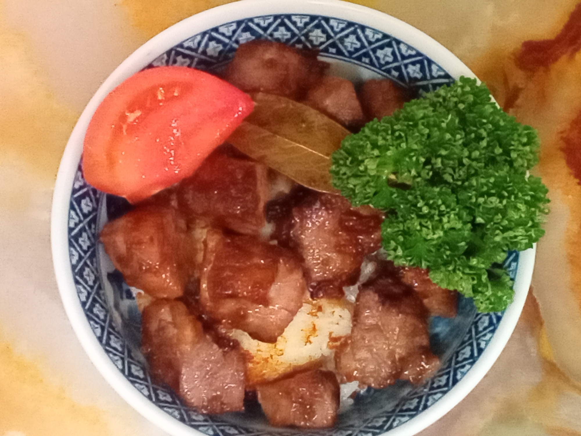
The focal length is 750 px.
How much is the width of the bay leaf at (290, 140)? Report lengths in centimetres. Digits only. 2.3
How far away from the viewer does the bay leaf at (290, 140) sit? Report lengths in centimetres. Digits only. 24.0
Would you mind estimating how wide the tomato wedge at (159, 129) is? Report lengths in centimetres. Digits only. 3.5
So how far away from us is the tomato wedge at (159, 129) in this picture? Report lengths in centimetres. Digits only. 22.9
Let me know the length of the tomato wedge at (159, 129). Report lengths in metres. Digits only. 0.053
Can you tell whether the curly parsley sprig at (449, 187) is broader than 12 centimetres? No.
